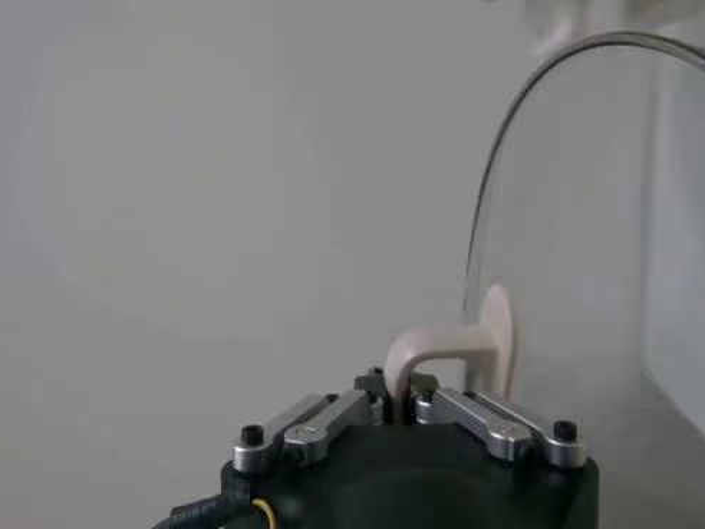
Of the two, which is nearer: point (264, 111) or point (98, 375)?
point (264, 111)

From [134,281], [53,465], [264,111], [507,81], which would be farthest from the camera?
[53,465]

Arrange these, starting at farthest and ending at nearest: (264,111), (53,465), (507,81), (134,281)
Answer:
(53,465)
(134,281)
(264,111)
(507,81)

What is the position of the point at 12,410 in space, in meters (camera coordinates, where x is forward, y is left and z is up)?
(0.807, 0.575, -0.246)

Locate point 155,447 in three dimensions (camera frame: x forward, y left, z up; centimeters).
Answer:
(78.8, 32.7, -30.4)

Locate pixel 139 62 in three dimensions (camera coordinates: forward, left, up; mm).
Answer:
(611, 272, 257)

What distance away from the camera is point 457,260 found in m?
0.63

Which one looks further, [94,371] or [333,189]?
[94,371]

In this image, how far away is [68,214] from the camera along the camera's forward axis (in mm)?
687

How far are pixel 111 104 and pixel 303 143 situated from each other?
0.26m

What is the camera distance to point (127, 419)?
0.78m

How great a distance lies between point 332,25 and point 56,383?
0.69 m

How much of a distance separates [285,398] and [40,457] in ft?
1.52

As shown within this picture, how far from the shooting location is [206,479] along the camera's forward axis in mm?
794

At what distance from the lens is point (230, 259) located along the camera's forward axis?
0.68 m

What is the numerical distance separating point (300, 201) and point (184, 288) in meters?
0.22

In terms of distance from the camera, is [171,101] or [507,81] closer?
[507,81]

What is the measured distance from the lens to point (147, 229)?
681 mm

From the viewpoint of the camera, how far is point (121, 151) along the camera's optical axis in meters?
0.65

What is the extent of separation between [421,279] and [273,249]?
21.1 centimetres

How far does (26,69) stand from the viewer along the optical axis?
632 millimetres

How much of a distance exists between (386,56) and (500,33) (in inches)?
5.33

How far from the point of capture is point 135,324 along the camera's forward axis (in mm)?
730
